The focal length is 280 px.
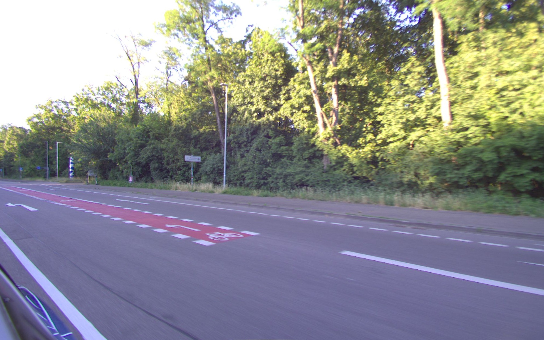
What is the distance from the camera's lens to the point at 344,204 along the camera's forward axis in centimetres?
1450

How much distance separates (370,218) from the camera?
10.7 metres

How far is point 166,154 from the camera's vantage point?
1173 inches

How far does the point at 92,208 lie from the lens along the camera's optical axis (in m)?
12.8

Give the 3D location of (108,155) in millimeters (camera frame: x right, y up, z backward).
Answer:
(-23097, 1833, -40980)

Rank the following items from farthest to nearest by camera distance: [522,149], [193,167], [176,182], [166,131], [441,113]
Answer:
[166,131] > [176,182] > [193,167] > [441,113] > [522,149]

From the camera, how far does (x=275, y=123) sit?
2338cm

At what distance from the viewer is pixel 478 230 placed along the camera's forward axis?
27.8ft

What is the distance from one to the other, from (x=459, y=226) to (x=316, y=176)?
9567 mm

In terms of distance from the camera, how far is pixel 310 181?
17.9 m

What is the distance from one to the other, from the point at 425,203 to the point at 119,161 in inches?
1396

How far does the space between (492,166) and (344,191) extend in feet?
21.9

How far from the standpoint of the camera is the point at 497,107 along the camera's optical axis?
39.3ft

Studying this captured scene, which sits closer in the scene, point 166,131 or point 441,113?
point 441,113

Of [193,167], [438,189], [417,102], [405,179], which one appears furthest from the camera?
[193,167]

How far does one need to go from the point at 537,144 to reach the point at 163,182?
30160 millimetres

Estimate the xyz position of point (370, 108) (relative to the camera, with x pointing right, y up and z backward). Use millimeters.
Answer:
(7171, 4137, -19760)

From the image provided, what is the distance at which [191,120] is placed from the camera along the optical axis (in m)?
29.1

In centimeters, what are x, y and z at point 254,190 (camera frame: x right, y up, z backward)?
(-98, -153, -2026)

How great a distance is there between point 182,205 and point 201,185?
513 inches

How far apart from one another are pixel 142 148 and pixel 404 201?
92.3ft

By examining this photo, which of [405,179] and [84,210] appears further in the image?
[405,179]

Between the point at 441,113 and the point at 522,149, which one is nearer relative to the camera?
the point at 522,149
